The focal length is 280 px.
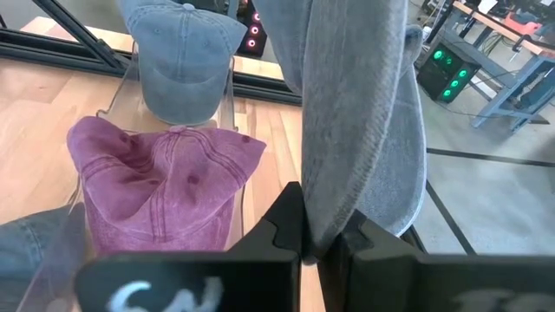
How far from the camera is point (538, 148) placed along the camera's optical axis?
2.904 m

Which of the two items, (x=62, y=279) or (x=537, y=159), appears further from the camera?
(x=537, y=159)

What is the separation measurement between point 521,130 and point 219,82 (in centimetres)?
388.6

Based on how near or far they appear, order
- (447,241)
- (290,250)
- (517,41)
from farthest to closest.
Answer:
1. (517,41)
2. (447,241)
3. (290,250)

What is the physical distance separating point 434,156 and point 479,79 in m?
1.359

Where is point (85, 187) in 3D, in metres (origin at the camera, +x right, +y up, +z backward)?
(-0.170, -0.029, -0.248)

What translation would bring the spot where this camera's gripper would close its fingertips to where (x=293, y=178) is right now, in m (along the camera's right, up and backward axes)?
(0.018, -0.022, -0.377)

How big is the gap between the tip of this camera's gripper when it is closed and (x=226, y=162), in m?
0.167

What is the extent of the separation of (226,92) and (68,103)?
28.2 cm

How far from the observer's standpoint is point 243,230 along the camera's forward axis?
0.387 meters

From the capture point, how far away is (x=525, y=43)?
2.437 metres

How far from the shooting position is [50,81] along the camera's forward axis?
489mm

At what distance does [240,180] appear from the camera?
26.9cm

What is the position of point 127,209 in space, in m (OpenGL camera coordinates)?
(-0.126, -0.046, -0.239)

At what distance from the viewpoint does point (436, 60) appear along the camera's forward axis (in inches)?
120.73

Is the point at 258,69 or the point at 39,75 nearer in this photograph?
the point at 39,75

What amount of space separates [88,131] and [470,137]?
3.163 m

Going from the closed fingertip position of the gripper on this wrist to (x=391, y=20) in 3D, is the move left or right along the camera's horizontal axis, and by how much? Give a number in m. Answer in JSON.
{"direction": "right", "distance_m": 0.017}

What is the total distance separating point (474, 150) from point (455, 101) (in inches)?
33.45

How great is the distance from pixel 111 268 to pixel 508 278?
0.161ft

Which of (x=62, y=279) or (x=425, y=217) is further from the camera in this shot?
(x=425, y=217)

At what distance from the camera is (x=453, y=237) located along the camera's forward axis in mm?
1693

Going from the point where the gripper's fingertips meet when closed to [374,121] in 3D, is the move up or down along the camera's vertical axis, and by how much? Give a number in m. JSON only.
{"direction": "up", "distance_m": 0.027}

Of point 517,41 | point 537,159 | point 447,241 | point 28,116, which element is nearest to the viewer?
point 28,116

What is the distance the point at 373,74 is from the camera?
0.072 metres

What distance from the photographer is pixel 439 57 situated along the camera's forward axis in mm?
3047

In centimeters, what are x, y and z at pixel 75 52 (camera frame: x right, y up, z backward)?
(-39.1, 19.8, -54.2)
